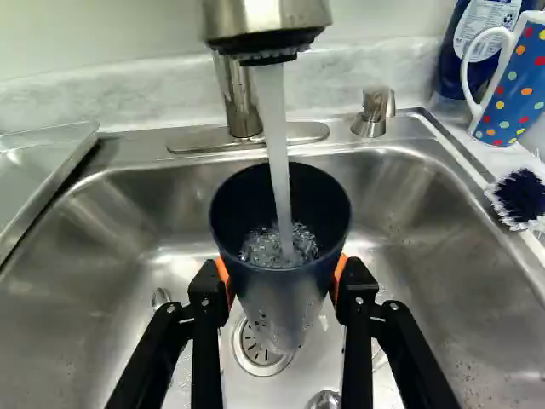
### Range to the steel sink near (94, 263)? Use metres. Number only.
0.309

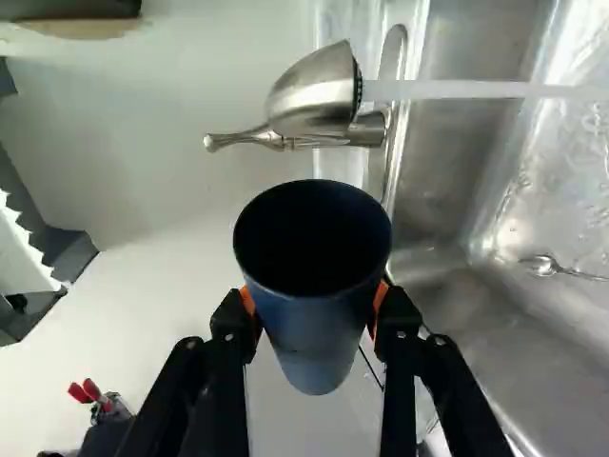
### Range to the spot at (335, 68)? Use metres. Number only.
0.126

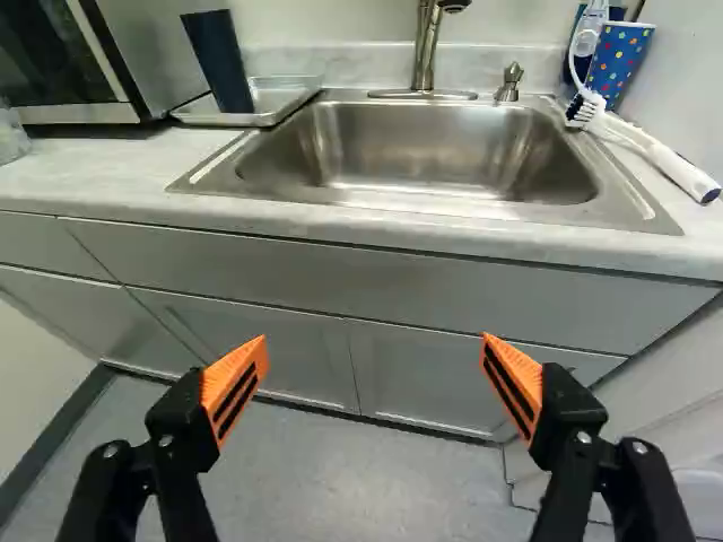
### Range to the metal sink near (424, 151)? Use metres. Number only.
0.684

